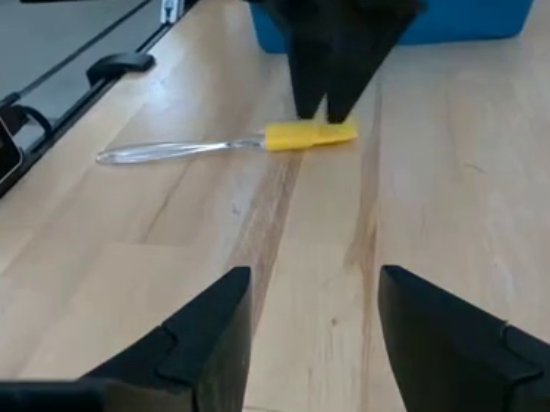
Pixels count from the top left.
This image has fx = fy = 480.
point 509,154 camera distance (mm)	280
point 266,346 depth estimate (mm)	196
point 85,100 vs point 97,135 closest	point 97,135
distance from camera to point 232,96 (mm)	378
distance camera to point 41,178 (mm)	313
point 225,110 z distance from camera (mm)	360
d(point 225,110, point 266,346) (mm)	211
